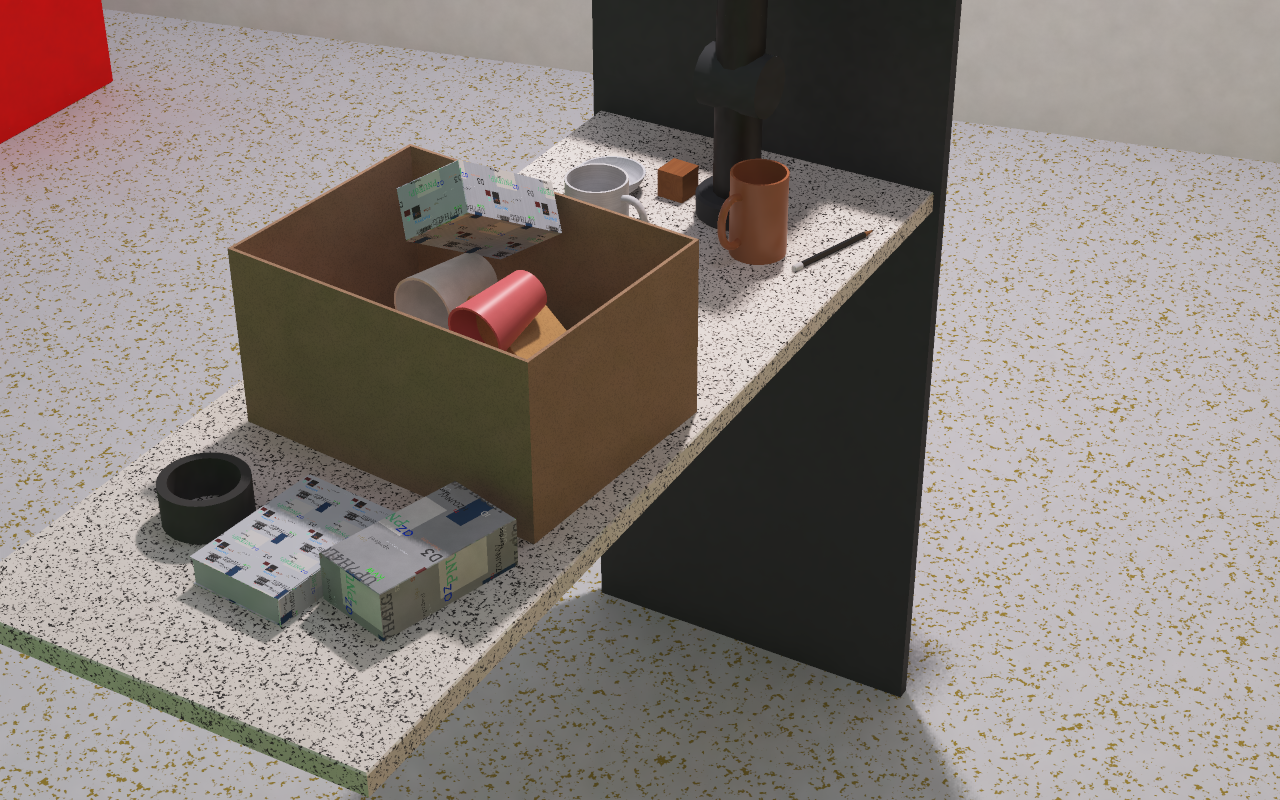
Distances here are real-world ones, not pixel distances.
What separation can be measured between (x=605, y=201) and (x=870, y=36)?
0.421 meters

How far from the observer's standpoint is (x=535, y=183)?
240.4 cm

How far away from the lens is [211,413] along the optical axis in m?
2.473

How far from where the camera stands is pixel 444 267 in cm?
238.3

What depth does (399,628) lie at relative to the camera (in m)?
2.144

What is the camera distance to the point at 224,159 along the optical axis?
4907mm

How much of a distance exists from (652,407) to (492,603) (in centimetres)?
32.0

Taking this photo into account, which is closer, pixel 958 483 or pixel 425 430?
pixel 425 430

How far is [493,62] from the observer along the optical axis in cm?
533.5

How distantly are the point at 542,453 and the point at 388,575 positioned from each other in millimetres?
208

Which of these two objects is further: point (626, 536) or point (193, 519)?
point (626, 536)

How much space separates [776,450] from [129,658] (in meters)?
1.351

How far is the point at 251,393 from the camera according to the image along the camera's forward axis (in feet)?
7.980

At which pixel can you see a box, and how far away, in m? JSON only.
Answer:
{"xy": [478, 210], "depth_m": 2.305}

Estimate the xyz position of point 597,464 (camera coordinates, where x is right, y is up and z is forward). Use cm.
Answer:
(-4.5, -6.8, 232.3)

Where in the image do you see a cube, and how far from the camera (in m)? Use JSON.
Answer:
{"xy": [678, 180], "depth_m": 2.873}

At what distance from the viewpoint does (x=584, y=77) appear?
17.261 feet

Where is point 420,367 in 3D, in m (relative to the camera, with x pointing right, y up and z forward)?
(-0.223, 0.033, 2.244)

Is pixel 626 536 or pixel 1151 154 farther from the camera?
pixel 1151 154
